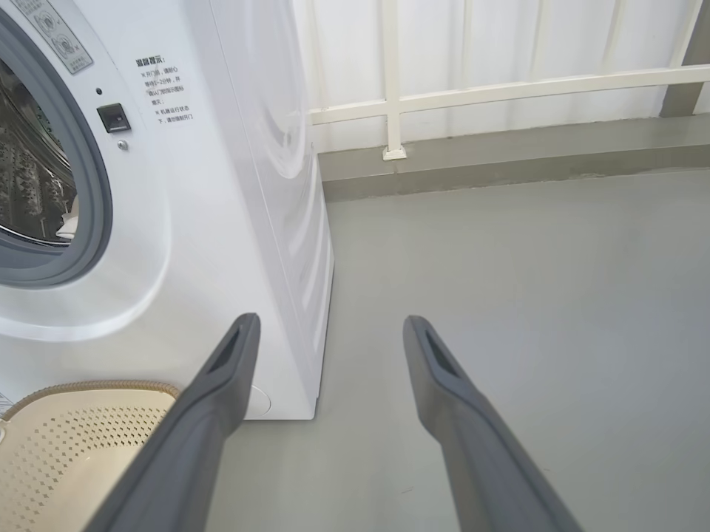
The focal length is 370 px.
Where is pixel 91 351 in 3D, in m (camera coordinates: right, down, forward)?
(-0.338, 0.110, 0.431)

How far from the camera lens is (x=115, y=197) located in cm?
32.1

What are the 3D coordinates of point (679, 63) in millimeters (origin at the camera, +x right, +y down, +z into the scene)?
(866, -543, 997)

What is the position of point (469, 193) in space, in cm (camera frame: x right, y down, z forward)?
(32.9, -20.9, 108.2)

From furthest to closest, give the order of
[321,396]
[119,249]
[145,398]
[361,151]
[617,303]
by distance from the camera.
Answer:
1. [361,151]
2. [617,303]
3. [321,396]
4. [145,398]
5. [119,249]

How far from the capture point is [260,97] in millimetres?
357

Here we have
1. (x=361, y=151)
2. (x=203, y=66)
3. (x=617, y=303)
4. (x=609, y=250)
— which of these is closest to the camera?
(x=203, y=66)

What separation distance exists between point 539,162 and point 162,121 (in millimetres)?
1077

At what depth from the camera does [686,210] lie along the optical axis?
890 millimetres

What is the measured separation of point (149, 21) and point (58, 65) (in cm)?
9.7

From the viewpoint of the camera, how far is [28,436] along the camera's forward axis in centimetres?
44.8

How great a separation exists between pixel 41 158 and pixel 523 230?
3.205 feet

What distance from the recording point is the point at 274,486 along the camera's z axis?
46.1 cm

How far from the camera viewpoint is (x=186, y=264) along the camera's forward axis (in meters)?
0.34

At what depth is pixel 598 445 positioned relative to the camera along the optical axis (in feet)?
1.55

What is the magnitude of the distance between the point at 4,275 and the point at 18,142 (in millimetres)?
274

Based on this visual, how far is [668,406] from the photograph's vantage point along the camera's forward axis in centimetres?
50.4

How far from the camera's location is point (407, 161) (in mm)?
1115

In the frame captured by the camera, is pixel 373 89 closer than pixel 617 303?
No

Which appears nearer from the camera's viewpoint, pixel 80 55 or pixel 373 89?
pixel 80 55

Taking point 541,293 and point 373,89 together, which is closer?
point 541,293

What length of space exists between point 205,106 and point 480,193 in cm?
95.6
